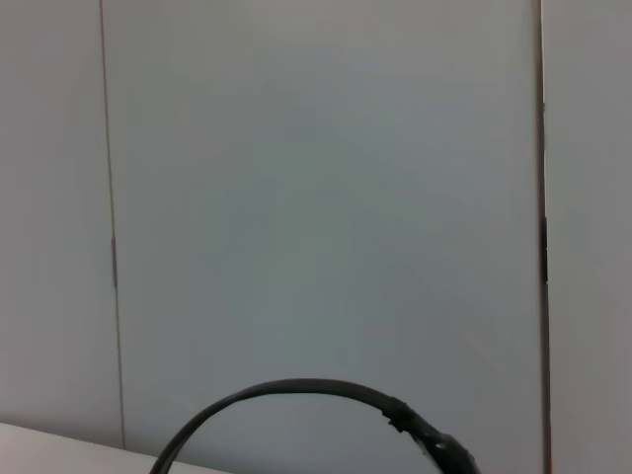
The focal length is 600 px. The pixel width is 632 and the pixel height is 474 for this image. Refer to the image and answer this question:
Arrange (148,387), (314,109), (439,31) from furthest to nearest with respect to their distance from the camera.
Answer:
1. (148,387)
2. (314,109)
3. (439,31)

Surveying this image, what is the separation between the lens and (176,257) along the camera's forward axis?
546 millimetres

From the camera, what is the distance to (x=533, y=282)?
39.4cm

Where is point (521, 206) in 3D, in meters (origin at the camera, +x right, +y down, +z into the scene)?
(0.131, -0.021, 0.395)

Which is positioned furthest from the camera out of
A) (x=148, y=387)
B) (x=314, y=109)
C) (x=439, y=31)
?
(x=148, y=387)

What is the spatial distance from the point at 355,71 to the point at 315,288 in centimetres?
17.0

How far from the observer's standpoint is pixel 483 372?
0.413 metres

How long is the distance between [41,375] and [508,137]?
1.710 ft

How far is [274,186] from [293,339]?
0.415ft

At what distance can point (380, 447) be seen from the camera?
18.04 inches

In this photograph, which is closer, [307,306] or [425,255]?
[425,255]

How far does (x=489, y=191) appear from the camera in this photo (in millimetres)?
405

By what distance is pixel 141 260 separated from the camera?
564 millimetres

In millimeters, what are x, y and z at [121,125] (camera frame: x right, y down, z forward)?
(-188, -105, 563)

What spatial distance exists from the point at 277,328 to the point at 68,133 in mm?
293

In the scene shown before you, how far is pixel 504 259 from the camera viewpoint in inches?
15.84

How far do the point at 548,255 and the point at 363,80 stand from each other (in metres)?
0.181

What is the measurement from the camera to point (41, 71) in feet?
1.971

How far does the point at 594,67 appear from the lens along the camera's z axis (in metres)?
0.369

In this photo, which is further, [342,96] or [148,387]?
[148,387]

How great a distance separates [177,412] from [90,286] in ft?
0.500

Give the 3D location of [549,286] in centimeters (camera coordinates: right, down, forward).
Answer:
(14.7, 3.1, 38.9)
